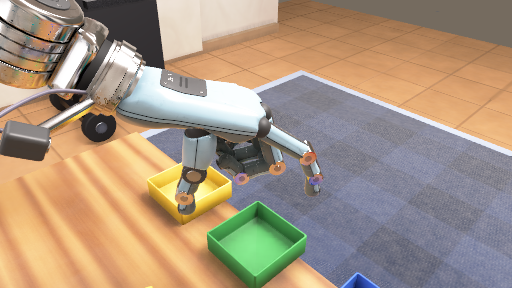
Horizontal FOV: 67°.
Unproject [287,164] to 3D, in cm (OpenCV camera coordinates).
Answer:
(17.0, 11.0, 207.6)

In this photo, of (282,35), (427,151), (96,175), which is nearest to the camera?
(96,175)

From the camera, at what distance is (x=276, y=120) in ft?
8.110

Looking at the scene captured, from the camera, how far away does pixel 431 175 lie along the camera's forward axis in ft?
6.594

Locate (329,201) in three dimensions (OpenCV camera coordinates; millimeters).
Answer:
(349, 273, 1832)

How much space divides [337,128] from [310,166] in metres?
2.077

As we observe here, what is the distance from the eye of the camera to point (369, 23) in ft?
14.390

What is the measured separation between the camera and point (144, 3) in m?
2.157

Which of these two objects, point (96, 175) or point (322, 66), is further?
point (322, 66)

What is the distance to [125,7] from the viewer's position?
2.092 meters

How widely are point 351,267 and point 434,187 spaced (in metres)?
0.717

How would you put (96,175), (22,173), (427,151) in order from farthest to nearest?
(427,151)
(22,173)
(96,175)

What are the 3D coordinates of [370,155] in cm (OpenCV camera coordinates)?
(64.0, 6.4, 215.6)

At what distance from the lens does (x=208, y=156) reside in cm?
33.8

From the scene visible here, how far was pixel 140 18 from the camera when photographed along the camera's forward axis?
217.7 centimetres

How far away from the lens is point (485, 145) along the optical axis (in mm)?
2248

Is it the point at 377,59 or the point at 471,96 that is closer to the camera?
the point at 471,96

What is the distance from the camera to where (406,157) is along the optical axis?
214.4 cm

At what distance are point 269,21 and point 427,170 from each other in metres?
2.552

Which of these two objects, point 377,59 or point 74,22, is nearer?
point 74,22

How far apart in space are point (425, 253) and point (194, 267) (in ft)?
4.384

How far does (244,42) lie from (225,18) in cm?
30.6

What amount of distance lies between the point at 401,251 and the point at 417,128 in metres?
1.069
